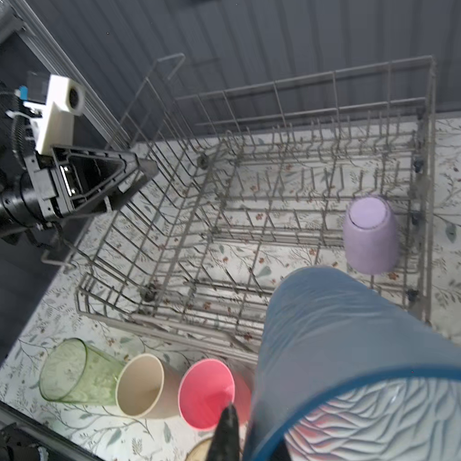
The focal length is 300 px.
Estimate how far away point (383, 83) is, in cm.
61.4
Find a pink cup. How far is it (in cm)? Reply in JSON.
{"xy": [212, 387], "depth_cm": 45.0}
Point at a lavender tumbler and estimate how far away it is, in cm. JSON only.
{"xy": [369, 219], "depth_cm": 37.3}
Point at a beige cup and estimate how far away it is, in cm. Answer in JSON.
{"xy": [146, 393], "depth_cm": 46.3}
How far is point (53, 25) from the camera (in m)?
0.728
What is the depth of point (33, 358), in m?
0.652
